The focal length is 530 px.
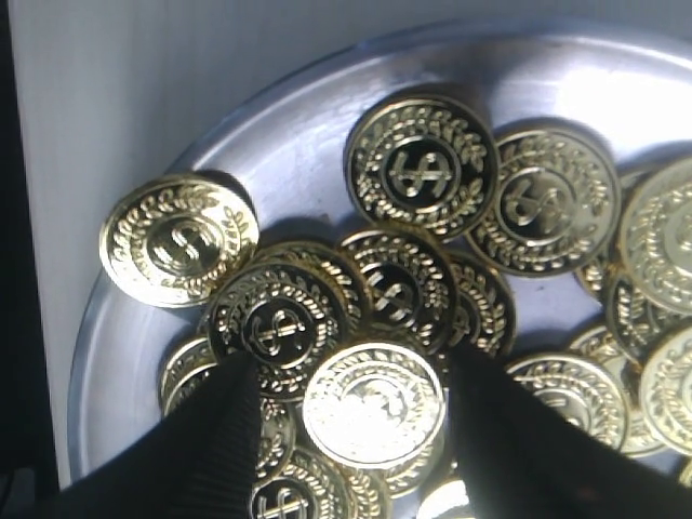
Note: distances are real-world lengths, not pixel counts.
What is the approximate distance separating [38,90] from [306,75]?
2.82 inches

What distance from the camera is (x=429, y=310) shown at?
0.417ft

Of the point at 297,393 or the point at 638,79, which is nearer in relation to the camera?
the point at 638,79

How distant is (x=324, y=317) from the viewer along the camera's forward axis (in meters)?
0.127

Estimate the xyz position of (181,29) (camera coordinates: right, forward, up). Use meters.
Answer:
(-0.038, 0.127, 0.049)

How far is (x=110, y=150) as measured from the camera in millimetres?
134

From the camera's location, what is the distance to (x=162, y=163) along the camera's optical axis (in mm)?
133

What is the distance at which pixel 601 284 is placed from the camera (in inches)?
4.85

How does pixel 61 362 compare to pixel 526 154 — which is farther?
pixel 61 362

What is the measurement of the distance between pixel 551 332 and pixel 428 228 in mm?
39

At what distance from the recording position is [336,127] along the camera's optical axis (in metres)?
0.121

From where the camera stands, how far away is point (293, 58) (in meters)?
0.124

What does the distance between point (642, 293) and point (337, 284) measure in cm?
6.8

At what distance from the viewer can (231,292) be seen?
0.420 ft

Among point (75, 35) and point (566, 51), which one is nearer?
point (566, 51)

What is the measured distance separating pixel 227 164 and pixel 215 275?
27 millimetres

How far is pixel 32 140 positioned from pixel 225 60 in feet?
0.180

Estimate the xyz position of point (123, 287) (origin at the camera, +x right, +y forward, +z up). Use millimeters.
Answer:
(-51, 124, -11)

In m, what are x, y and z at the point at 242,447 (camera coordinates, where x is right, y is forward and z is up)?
(-0.019, 0.103, -0.040)

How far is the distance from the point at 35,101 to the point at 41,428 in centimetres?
9.1

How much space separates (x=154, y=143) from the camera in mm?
132
